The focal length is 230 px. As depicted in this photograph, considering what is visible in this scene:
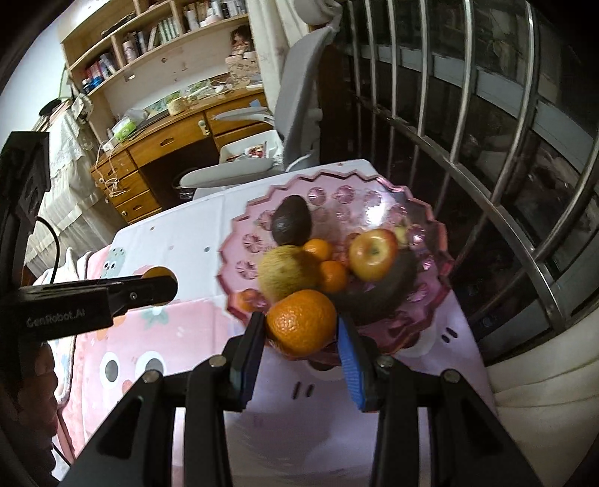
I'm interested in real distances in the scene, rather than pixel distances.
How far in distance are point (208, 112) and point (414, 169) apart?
96.3 cm

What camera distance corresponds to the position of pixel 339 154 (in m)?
0.891

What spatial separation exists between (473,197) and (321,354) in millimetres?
350

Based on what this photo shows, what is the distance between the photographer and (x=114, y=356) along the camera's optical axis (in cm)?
26.9

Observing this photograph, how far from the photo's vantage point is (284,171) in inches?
23.45

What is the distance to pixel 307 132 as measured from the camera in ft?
1.859

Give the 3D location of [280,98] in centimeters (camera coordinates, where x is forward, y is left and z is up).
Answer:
(70.7, 7.6, 59.8)

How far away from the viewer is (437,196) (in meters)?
0.414

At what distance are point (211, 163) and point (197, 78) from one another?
65.9cm

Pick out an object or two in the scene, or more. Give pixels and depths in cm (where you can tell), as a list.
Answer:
- scalloped pink glass bowl (431, 225)
- apple (373, 255): 24.5 cm
- pale yellow round fruit (285, 275): 22.9 cm
- window bars (514, 157)
- avocado (291, 224): 28.1 cm
- pebbly orange (301, 320): 11.0 cm

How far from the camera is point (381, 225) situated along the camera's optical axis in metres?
0.311

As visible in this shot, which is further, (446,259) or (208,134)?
(208,134)

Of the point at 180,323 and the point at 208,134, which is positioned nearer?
the point at 180,323

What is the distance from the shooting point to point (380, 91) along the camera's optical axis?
1.582ft

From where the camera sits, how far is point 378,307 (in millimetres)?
218

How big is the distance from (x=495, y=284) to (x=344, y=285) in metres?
0.296

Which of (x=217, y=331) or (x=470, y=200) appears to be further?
(x=470, y=200)

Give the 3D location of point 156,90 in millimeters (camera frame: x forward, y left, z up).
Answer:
(1024, 996, 1165)
